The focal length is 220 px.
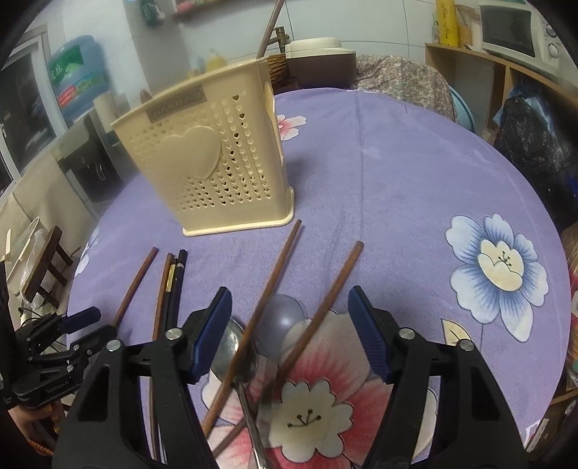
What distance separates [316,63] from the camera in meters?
0.531

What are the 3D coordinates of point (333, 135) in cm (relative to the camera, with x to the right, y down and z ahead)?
(7.1, -16.0, 33.4)

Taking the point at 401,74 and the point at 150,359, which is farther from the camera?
the point at 401,74

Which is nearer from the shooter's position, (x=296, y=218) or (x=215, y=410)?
(x=215, y=410)

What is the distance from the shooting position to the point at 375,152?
28.0 cm

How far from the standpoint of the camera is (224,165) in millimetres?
170

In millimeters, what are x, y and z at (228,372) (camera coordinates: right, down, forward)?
(-43, 98, 129)

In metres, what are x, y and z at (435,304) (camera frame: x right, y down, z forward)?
(0.112, 0.055, 0.138)

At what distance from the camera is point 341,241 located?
0.195 meters

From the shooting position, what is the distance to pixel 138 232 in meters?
0.266

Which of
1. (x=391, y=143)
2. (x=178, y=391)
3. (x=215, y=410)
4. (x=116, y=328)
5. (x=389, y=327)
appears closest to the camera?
(x=178, y=391)

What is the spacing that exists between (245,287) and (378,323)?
12.7 centimetres

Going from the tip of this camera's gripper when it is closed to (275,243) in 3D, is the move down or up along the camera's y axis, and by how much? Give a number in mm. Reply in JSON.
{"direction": "up", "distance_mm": 27}

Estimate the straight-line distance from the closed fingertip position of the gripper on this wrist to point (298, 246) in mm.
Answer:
76

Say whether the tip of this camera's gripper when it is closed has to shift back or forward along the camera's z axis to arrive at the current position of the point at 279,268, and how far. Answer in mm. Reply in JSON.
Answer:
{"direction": "forward", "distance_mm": 55}

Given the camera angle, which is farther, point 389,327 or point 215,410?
point 215,410

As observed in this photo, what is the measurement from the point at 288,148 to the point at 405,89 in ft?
1.801

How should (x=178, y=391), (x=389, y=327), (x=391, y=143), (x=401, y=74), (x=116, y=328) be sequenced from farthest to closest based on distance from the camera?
1. (x=401, y=74)
2. (x=391, y=143)
3. (x=116, y=328)
4. (x=389, y=327)
5. (x=178, y=391)

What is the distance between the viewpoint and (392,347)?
6.7cm

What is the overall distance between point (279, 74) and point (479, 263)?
851 millimetres

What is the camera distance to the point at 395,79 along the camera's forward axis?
1.720 feet

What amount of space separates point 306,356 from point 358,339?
0.038 metres

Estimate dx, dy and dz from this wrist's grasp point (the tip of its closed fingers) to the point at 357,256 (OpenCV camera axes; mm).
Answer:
(55, -17, 49)

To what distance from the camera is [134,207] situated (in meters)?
0.317

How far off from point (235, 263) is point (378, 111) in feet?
1.301

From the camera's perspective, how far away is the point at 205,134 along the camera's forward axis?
0.480 ft

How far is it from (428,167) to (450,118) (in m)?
0.631
